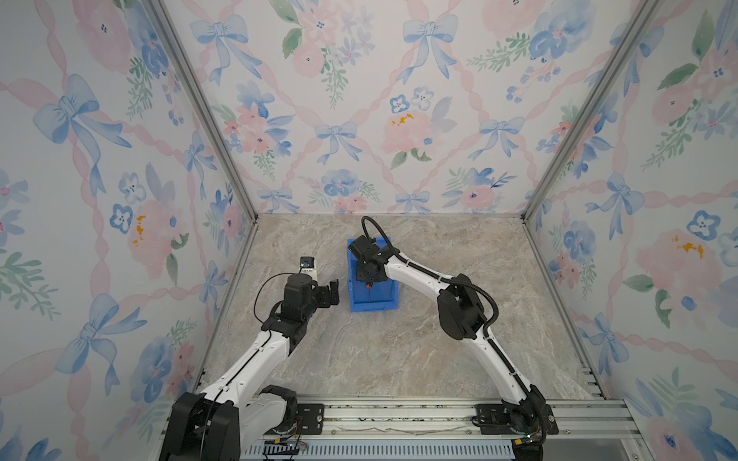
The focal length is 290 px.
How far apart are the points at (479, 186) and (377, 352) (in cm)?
74.7
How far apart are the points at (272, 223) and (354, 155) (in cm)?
45.5
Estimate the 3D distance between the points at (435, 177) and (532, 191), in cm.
40.6
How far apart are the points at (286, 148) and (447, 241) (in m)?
0.697
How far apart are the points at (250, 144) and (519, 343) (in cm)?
110.7
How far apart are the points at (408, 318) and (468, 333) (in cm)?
32.3
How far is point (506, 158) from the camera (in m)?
1.046
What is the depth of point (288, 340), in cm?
59.0
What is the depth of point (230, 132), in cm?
96.8
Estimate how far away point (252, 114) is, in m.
0.924
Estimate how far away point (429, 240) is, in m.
1.145
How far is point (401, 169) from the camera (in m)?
1.090
